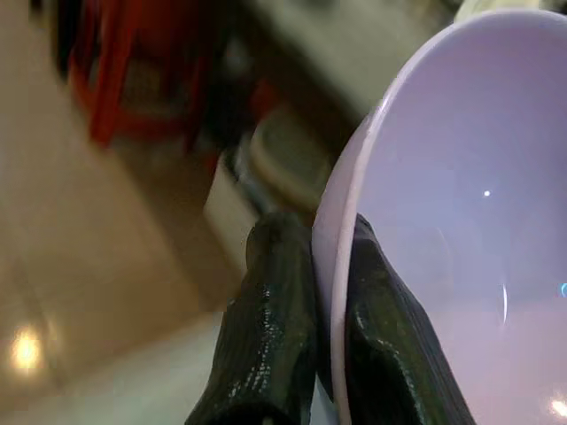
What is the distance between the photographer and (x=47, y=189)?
0.947 metres

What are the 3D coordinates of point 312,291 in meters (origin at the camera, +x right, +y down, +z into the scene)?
(0.005, 0.015, 0.064)

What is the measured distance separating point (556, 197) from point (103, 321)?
897mm

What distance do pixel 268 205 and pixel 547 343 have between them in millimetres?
742

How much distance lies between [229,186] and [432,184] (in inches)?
31.64

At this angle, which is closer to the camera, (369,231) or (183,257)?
(369,231)

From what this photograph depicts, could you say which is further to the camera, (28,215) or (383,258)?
(28,215)

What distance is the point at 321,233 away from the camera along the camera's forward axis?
0.074m

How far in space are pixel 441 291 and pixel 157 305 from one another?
0.850m

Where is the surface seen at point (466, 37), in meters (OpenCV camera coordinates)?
(0.044, -0.040, 0.084)

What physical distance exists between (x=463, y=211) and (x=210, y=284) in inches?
35.05

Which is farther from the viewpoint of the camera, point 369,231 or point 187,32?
point 187,32

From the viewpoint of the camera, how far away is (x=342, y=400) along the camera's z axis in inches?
2.42

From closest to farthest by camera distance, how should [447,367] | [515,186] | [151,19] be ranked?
1. [447,367]
2. [515,186]
3. [151,19]

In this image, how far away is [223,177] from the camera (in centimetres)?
91.8

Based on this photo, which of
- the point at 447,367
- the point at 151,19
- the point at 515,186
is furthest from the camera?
the point at 151,19

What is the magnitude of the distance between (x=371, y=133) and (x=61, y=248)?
38.76 inches

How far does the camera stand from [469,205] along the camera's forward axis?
0.134 metres

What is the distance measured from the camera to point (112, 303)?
84.3cm

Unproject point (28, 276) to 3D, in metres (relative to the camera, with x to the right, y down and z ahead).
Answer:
(-0.582, 0.162, 0.819)

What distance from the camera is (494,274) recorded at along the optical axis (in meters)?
0.140

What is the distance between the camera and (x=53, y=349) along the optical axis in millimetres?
770

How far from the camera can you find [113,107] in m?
0.929
